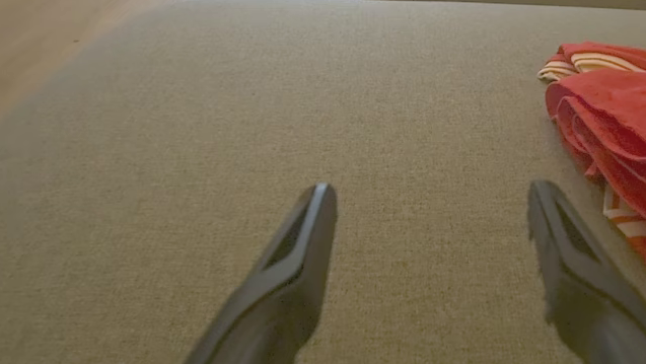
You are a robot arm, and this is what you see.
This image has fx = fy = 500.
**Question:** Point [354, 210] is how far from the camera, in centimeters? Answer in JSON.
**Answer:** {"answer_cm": 25.1}

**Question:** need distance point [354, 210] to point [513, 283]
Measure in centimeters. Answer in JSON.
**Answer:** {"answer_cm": 8.5}

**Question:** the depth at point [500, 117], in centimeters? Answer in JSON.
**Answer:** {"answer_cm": 29.3}

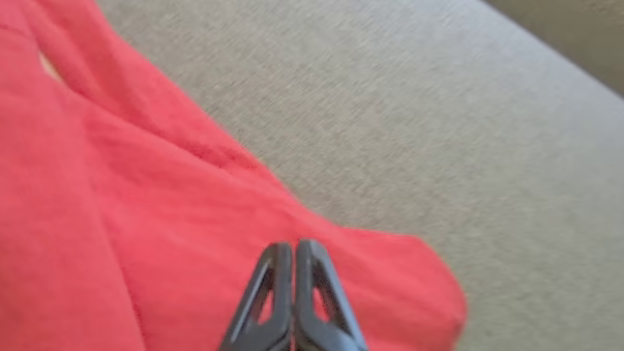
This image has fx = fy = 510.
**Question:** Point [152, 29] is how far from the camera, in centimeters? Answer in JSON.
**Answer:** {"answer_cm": 21.6}

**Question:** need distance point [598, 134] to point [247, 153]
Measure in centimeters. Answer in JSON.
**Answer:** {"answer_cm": 17.0}

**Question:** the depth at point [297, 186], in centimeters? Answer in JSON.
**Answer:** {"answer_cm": 18.9}

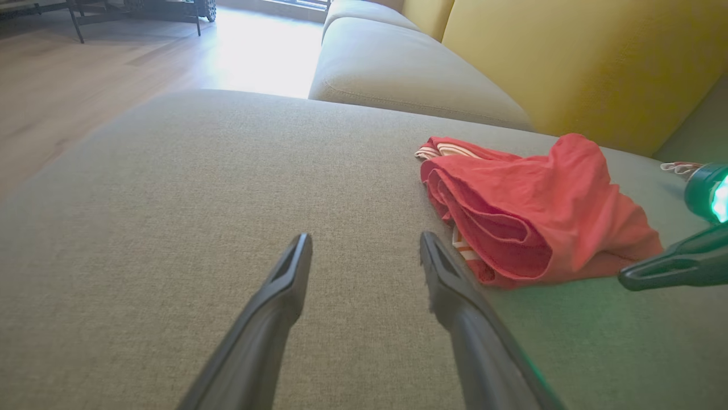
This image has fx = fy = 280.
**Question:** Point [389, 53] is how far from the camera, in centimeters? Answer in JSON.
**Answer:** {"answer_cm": 84.4}

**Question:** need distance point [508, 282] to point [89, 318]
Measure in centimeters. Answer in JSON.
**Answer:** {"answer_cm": 26.5}

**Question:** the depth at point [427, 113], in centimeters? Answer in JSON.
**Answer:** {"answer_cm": 63.6}

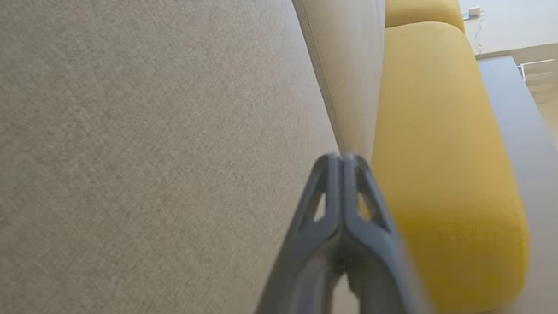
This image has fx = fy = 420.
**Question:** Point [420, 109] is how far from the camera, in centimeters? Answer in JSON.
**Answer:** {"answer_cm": 114.5}

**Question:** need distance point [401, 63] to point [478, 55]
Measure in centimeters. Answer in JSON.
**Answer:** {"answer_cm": 76.7}

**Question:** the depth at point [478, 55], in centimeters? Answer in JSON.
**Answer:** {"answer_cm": 189.9}

